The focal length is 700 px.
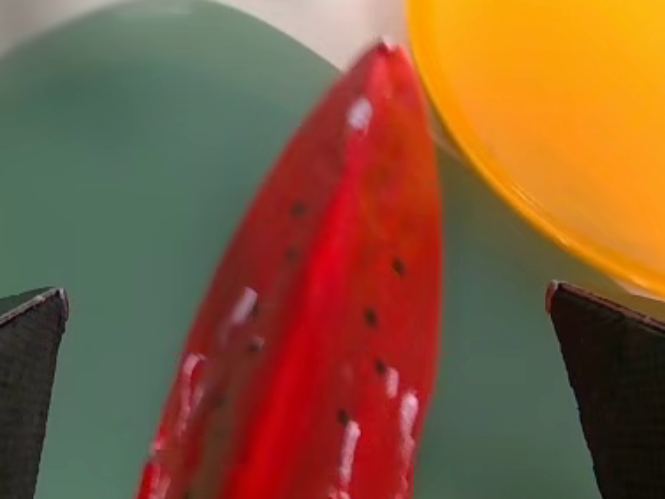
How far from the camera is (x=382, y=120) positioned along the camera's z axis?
151mm

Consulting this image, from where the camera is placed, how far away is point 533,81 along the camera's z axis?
0.728 ft

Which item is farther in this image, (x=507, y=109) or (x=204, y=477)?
(x=507, y=109)

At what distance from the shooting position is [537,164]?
0.209 metres

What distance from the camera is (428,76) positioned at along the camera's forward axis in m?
0.209

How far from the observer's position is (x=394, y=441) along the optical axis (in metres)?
0.140

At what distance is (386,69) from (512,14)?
0.307 feet

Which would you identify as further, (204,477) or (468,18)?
(468,18)

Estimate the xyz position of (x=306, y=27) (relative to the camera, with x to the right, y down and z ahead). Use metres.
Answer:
(-0.009, -0.073, 0.231)

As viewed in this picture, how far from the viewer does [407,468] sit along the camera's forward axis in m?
0.141

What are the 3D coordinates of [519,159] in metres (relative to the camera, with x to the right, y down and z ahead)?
(0.053, -0.026, 0.209)

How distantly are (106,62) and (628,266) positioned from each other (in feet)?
0.550

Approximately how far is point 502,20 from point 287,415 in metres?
0.164

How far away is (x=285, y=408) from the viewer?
11.5 cm

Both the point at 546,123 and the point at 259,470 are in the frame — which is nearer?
the point at 259,470

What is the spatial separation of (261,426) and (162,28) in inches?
6.40

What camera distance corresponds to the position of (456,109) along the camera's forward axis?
206 mm
